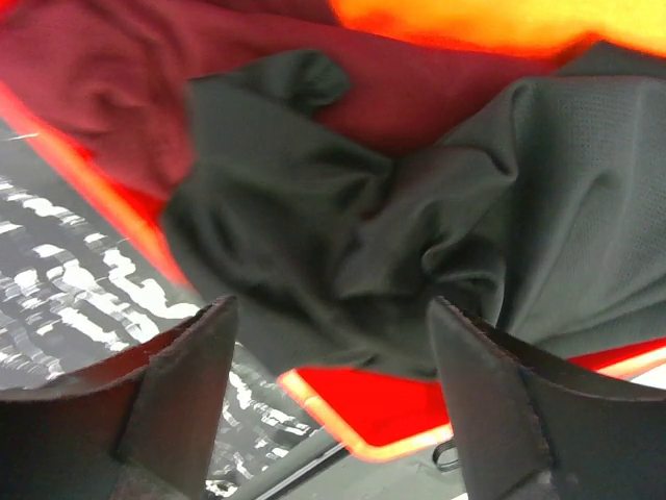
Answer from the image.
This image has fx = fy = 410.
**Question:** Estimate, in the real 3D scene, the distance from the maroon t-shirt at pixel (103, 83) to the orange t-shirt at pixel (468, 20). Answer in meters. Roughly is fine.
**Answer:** Roughly 0.14 meters

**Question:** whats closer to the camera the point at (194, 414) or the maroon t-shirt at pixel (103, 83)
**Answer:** The point at (194, 414)

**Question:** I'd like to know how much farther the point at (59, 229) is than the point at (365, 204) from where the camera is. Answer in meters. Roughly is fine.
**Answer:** Roughly 0.16 meters

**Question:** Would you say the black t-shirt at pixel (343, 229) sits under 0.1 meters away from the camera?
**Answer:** No

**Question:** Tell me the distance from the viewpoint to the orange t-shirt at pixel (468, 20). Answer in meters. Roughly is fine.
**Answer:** Roughly 0.14 meters

